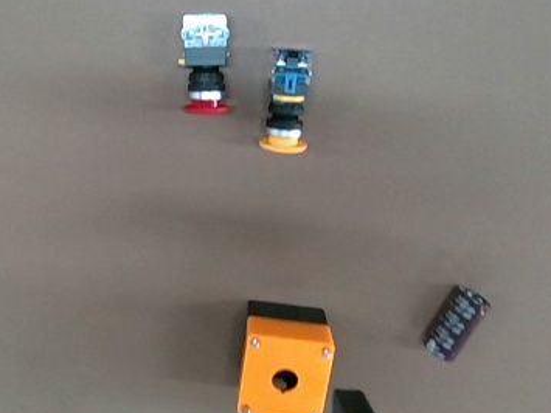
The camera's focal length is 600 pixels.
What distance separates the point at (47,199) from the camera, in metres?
I'd estimate 0.514 metres.
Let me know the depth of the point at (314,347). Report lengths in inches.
It's 19.7 inches away.
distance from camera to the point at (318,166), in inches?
It's roughly 20.3 inches from the lens.
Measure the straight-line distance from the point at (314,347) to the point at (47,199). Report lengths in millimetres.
262 millimetres
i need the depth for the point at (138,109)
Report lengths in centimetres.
About 49.2 centimetres.
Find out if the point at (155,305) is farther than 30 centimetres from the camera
Yes
